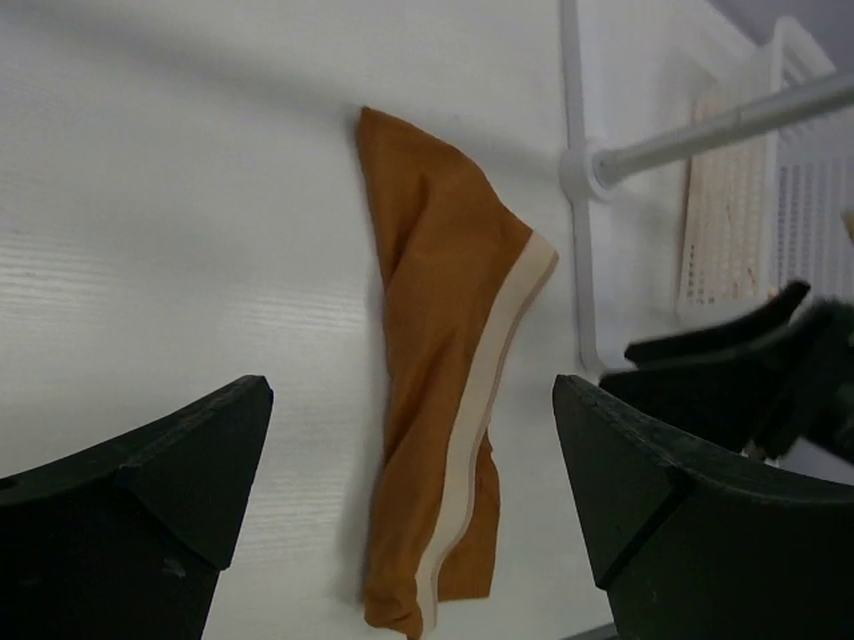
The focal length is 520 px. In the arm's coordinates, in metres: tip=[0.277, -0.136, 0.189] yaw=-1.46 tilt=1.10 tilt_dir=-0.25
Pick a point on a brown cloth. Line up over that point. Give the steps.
Brown cloth: at (463, 267)
Going straight down, the gripper lands at: (239, 381)
Offset right in the image ≈ 0.159 m
Offset up in the image ≈ 0.084 m
Image right, in the arm's axes = (cos(yaw), sin(yaw)) = (cos(-1.46), sin(-1.46)) = (0.111, -0.994)
Image up, in the arm's axes = (-sin(yaw), cos(yaw)) = (0.994, 0.111)
Move = offset right · image right + offset up · image up = 0.159 · (0.111, -0.994) + 0.084 · (0.994, 0.111) = (0.101, -0.149) m
Goal = tip + move = (0.277, -0.136) + (0.101, -0.149) = (0.378, -0.285) m
Distance to move = √(0.101² + (-0.149)²) = 0.180 m
Lined up to begin with (within 0.02 m)? 0.180 ≥ 0.02, so no
